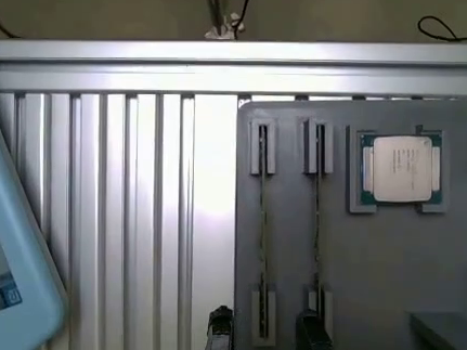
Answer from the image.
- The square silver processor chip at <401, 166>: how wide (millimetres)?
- 49 millimetres
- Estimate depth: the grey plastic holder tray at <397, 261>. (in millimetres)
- 287 millimetres
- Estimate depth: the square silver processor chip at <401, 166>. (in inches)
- 10.8 inches
